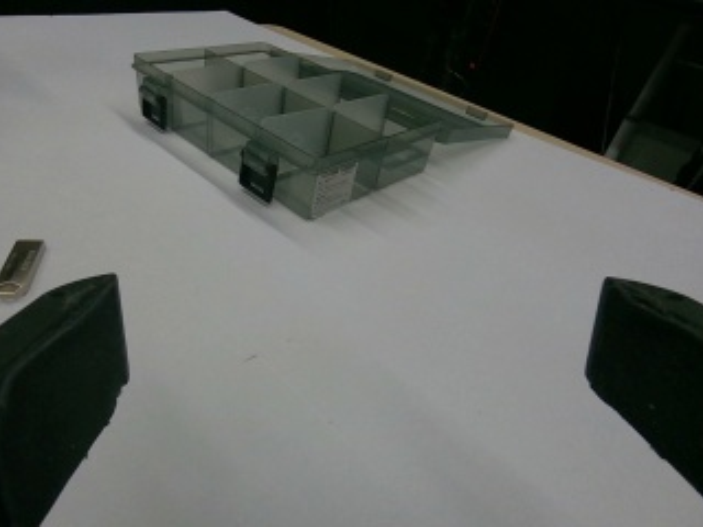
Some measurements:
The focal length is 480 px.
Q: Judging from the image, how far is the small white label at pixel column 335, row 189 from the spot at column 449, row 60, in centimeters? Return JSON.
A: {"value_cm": 196.2}
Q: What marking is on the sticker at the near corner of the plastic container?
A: Small lines of print
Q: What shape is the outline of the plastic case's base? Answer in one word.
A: Rectangular
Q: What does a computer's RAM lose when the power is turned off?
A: The data stored in it
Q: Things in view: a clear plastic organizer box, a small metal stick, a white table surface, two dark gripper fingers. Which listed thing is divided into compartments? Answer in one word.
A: Box
